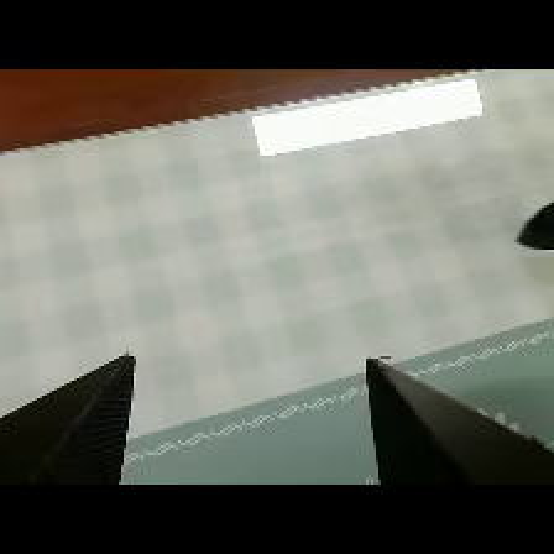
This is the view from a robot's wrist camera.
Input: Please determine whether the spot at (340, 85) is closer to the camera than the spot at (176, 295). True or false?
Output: false
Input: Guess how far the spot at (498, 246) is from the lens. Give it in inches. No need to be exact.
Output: 29
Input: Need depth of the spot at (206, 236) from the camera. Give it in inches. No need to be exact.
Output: 27
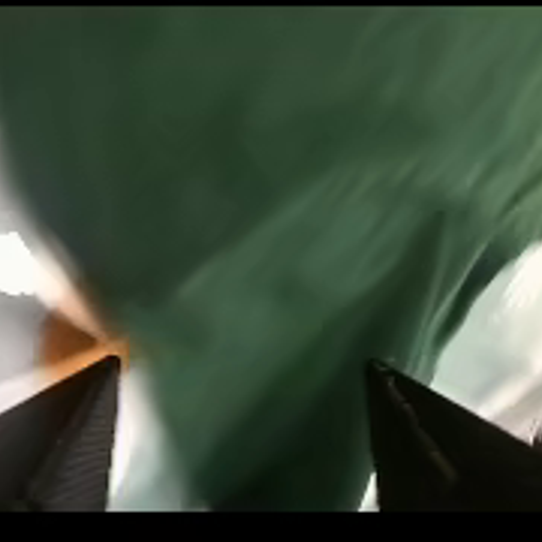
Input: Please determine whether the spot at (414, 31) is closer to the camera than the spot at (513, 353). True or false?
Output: true
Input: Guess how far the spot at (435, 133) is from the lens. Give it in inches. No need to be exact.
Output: 9
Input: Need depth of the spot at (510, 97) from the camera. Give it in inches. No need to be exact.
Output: 10
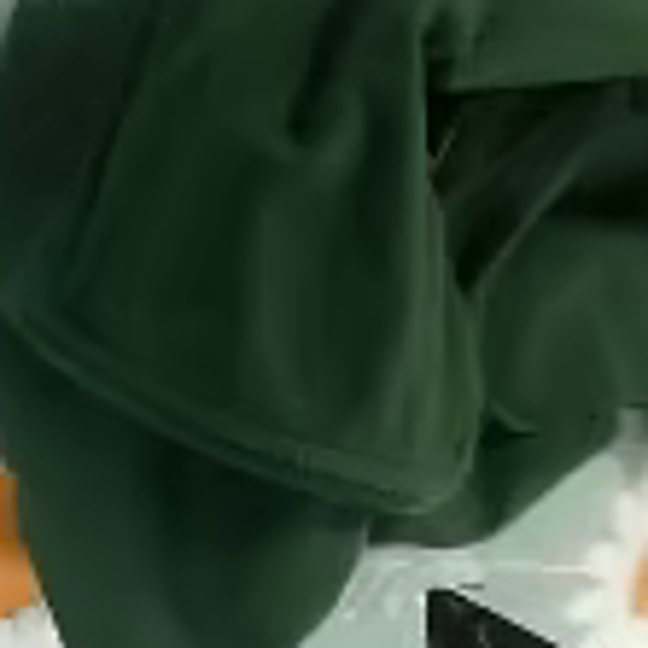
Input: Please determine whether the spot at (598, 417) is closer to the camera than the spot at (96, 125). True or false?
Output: false
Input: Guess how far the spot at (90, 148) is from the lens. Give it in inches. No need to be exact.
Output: 11
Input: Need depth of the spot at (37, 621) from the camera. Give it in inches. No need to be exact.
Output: 13
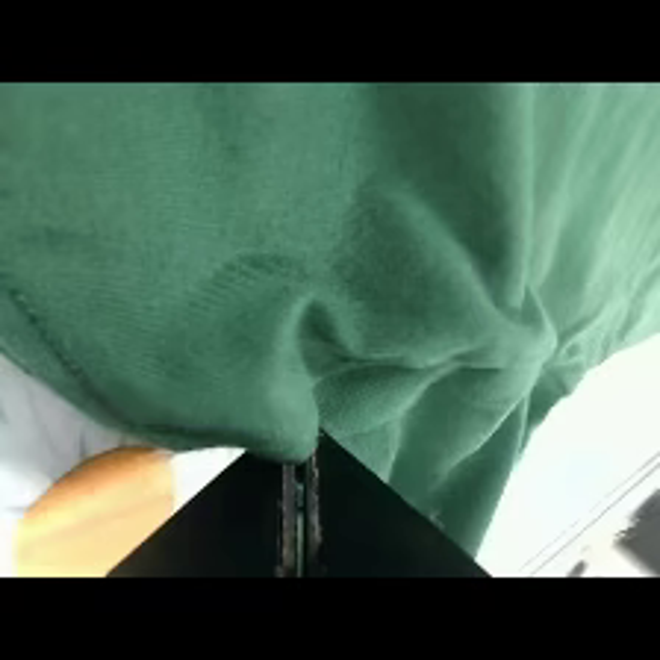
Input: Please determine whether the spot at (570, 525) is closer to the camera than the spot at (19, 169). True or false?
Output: false
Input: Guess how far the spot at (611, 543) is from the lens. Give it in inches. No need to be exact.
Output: 23
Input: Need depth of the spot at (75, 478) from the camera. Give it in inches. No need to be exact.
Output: 5
